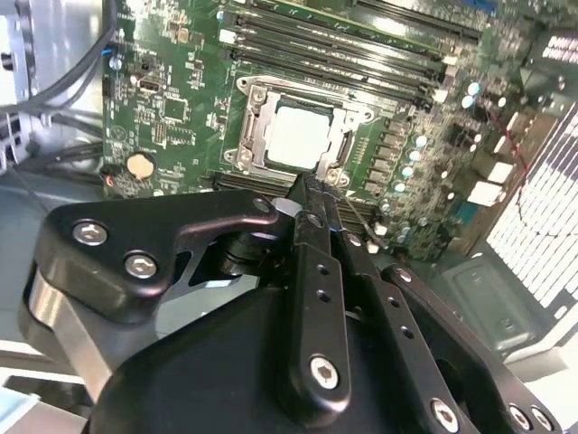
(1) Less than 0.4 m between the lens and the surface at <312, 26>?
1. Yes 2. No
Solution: 1
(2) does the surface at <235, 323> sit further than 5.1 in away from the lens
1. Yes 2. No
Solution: 2
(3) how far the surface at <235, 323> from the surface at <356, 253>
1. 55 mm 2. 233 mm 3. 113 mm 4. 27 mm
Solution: 1
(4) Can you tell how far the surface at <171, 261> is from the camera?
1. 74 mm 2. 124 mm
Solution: 1
